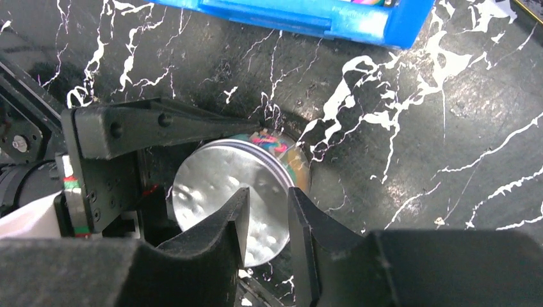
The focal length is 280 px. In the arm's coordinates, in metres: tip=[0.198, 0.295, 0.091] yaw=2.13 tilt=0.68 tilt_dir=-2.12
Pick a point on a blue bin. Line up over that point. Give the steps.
Blue bin: at (330, 19)
Where the gripper would land: (273, 185)
Offset right in the picture: about 0.027 m
Offset up in the picture: about 0.086 m
Picture right, in the arm's axes = (cos(yaw), sin(yaw)) = (cos(2.13), sin(2.13)) = (-0.531, 0.848)
Picture up, in the arm's axes = (-sin(yaw), cos(yaw)) = (-0.848, -0.531)
Move = offset right * picture right + offset up * picture up = 0.027 * (-0.531, 0.848) + 0.086 * (-0.848, -0.531) = (-0.087, -0.023) m
Target = tip + move = (0.198, 0.295) + (-0.087, -0.023) = (0.111, 0.272) m
Distance to move = sqrt((-0.087)^2 + (-0.023)^2) = 0.090 m
Lined up to begin with (within 0.02 m)? 0.090 >= 0.02, so no
